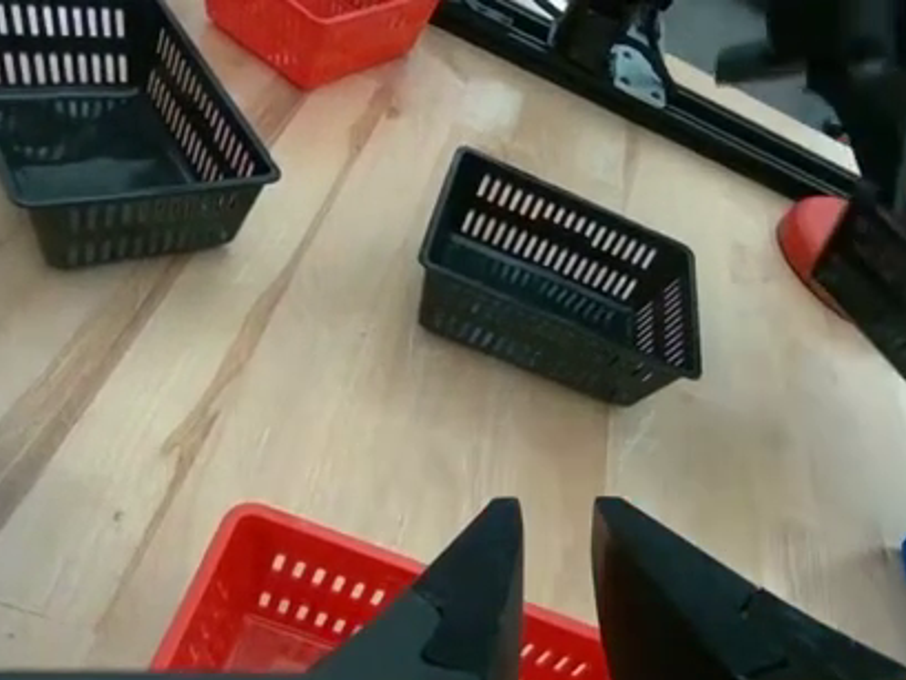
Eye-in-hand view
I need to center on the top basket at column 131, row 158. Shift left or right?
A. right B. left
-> B
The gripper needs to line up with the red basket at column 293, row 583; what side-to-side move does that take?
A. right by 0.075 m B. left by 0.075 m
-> B
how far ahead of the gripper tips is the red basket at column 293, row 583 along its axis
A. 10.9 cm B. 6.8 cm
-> A
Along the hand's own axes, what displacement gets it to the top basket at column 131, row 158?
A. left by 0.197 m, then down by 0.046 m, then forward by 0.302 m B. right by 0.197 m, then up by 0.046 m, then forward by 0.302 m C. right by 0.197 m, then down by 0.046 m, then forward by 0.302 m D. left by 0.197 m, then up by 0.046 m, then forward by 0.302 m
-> D
